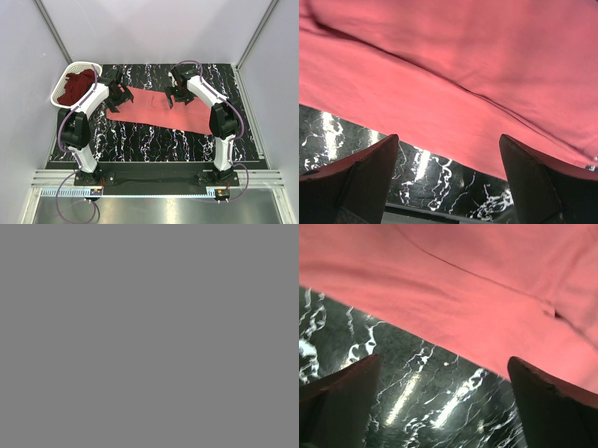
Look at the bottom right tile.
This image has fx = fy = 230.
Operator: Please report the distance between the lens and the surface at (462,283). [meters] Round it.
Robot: 0.23 m
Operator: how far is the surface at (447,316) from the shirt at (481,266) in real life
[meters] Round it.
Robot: 0.06 m
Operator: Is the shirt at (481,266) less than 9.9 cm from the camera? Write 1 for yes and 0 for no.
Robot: 0
